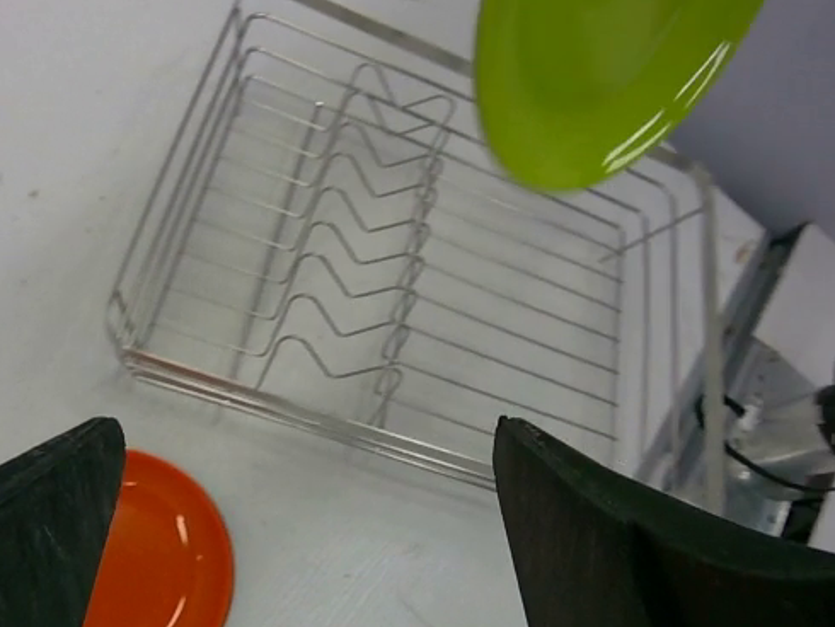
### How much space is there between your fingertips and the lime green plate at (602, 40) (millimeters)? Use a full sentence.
Measured at the fingertips, my distance to the lime green plate at (602, 40) is 192 mm.

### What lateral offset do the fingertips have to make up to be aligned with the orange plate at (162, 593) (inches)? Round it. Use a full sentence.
The lateral move that lines the hand up with the orange plate at (162, 593) is 4 in to the left.

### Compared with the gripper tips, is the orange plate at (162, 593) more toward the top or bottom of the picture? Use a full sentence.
The orange plate at (162, 593) is nearer the bottom of the picture than the gripper tips.

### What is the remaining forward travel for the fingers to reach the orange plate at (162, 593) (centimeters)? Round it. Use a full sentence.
Along the tool axis, the orange plate at (162, 593) sits beyond the tool tip by 6 cm.

